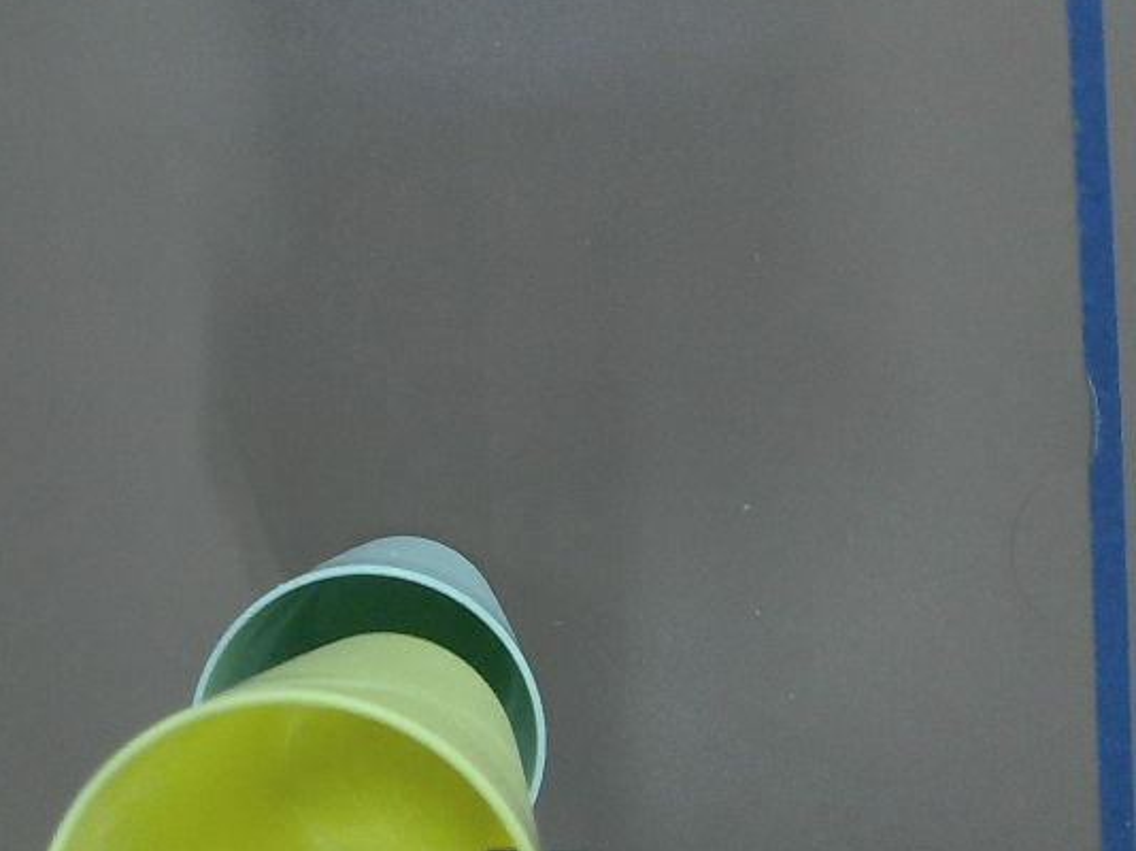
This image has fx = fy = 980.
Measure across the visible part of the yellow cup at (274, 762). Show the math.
True size ≈ 7.2 cm
Opposite edges: (107, 762), (520, 762)
Size in pixels = 520 - 107 = 413 px
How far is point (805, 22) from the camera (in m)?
0.287
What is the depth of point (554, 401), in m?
0.294
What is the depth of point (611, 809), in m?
0.296
